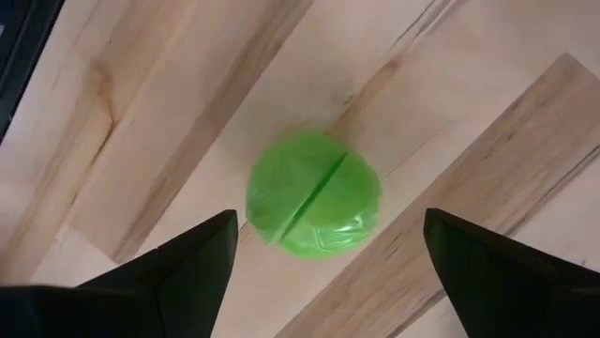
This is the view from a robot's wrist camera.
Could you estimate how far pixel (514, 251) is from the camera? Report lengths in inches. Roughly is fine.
Pixel (514, 251) sits about 3 inches away.
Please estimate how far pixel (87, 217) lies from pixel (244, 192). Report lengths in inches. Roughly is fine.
I get 4 inches.
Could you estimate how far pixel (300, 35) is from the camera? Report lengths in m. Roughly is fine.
It's 0.13 metres away.
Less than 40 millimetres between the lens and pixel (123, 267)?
No
